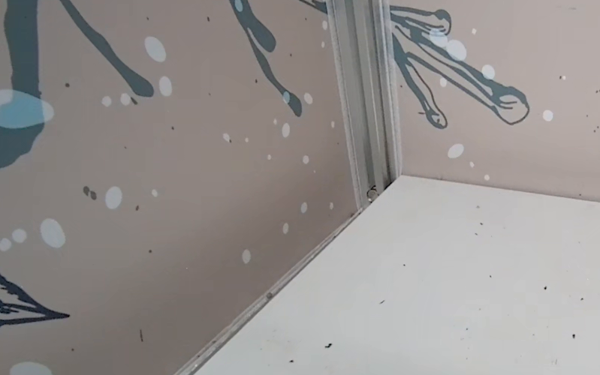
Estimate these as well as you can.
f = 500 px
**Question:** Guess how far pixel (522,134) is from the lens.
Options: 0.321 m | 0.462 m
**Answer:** 0.462 m

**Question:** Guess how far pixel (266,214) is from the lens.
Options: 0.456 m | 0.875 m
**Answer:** 0.456 m

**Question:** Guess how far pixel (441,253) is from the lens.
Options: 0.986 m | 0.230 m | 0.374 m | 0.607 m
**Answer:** 0.374 m

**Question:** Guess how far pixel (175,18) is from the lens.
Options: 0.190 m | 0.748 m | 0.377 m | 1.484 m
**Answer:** 0.377 m

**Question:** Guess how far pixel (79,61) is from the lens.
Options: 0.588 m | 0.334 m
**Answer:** 0.334 m

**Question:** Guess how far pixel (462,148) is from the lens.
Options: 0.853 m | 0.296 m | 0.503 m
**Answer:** 0.503 m

